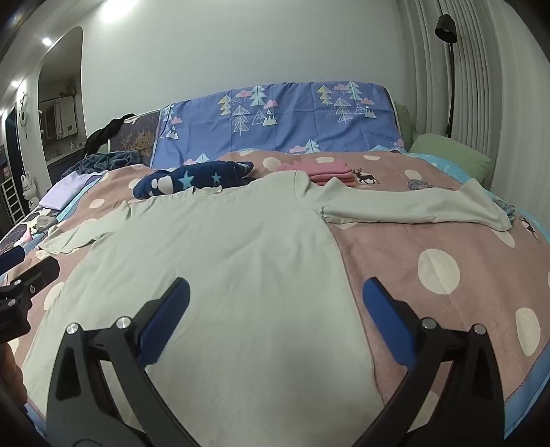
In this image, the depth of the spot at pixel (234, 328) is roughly one hundred eighty-four millimetres.
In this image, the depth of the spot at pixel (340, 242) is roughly two hundred eighty-two millimetres.
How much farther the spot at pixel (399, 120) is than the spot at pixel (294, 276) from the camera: eight hundred forty-five millimetres.
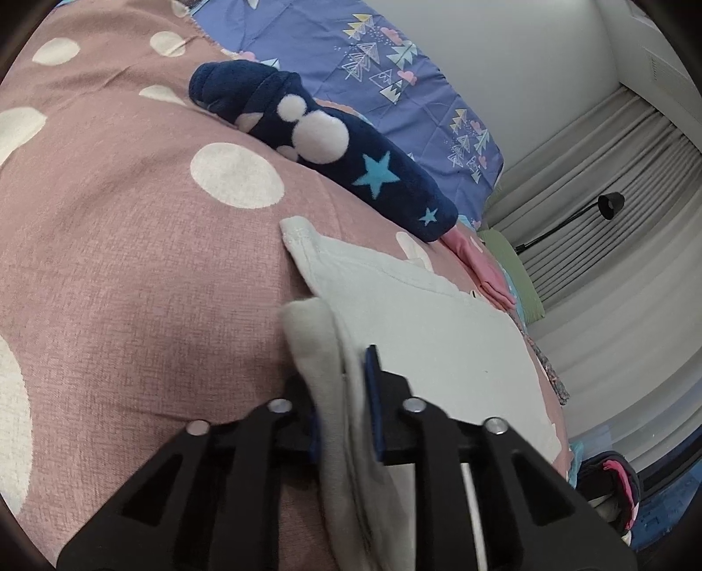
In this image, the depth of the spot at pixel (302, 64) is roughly five hundred ninety-nine millimetres.
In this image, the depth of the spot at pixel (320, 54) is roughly six hundred three millimetres.
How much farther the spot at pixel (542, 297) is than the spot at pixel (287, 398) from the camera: one thousand sixty millimetres.
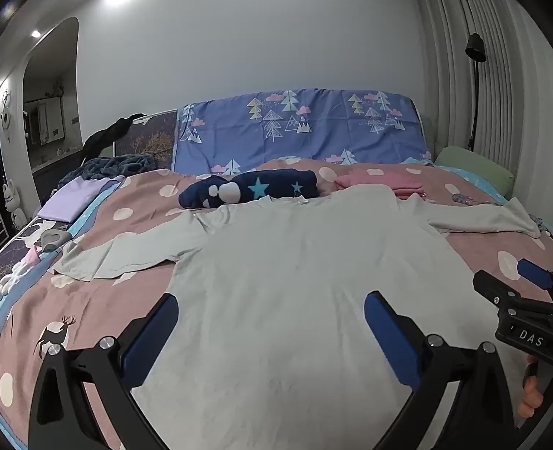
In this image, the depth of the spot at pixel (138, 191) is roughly six hundred eighty millimetres.
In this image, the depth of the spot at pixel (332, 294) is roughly two hundred sixty-four millimetres.
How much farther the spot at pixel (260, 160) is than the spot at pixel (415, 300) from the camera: eight hundred eighty-five millimetres.
